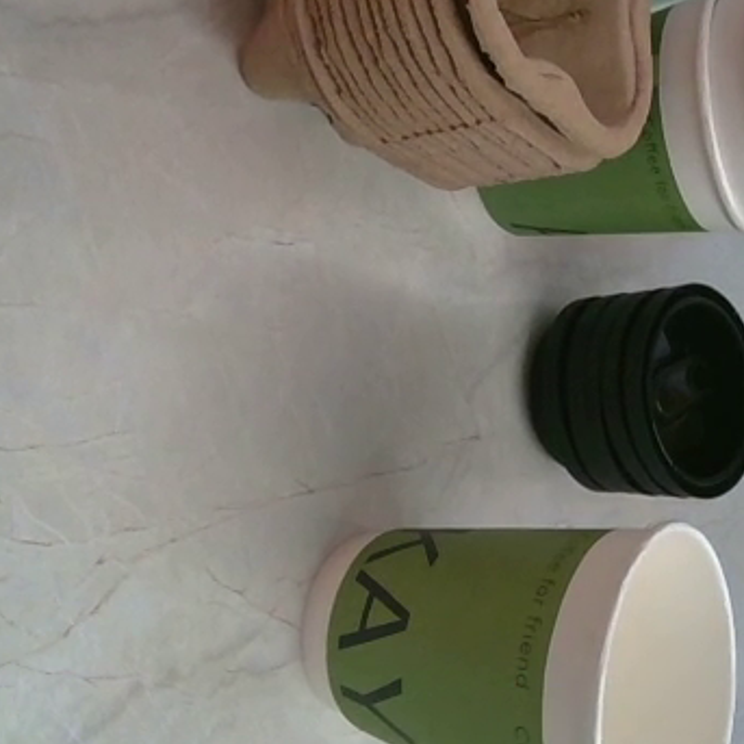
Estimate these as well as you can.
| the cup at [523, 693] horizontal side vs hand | right |
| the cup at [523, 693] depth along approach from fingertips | 77 mm |
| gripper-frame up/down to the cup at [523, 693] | down by 97 mm |
